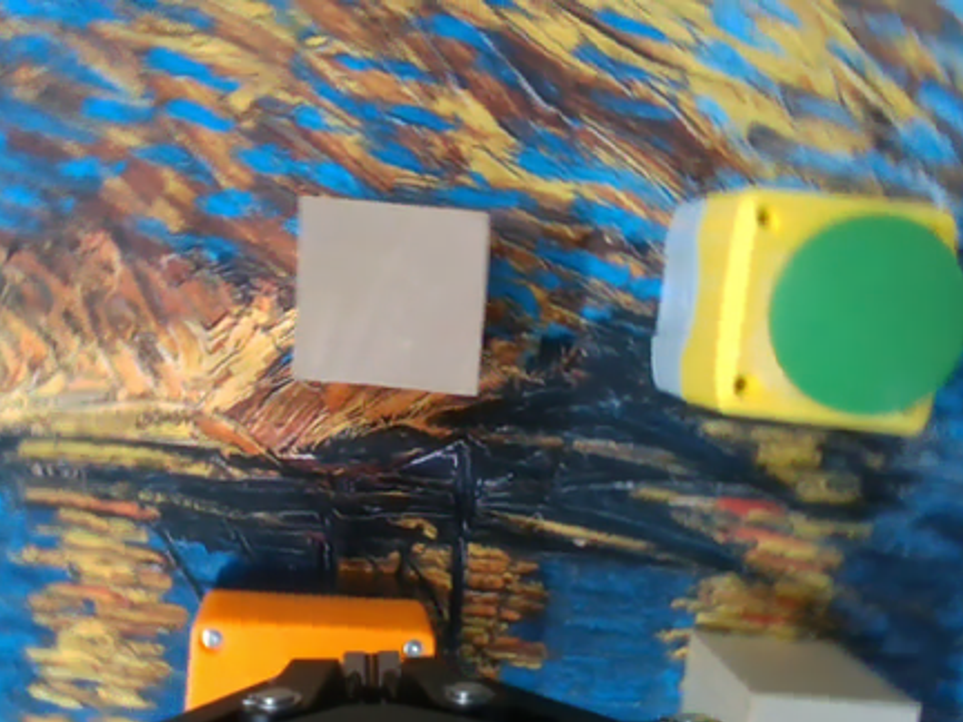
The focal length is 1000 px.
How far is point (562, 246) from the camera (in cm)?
37.4
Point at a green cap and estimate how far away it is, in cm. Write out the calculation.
Position in the image: (870, 288)
Opposite edges: (869, 217), (869, 413)
Size in pixels = 413 - 217 = 196 px
Actual size ≈ 5.8 cm
Depth = focal length × actual size / size in pixels = 1000 × 5.8 / 196 = 29.6 cm
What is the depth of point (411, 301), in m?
0.314
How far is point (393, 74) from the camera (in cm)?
36.4
